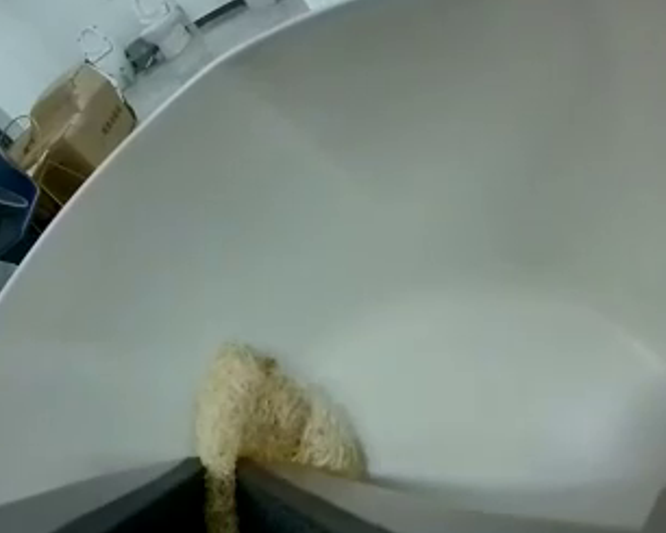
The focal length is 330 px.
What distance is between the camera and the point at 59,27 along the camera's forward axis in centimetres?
247.1

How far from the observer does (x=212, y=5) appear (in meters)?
3.029

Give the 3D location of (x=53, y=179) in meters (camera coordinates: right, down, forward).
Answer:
(-1.810, -0.663, 1.658)

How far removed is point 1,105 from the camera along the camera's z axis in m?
1.924

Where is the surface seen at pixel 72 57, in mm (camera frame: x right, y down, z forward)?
(-2822, -2673, 2787)

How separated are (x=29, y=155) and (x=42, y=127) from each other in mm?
229

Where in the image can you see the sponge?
[262,412]

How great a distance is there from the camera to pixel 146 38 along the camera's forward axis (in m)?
2.692

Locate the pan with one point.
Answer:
(488,183)

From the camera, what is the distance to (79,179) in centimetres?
175.4

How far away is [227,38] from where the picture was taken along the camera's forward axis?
8.770 feet

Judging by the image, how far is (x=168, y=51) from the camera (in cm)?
288.1

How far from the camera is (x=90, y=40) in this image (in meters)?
2.581
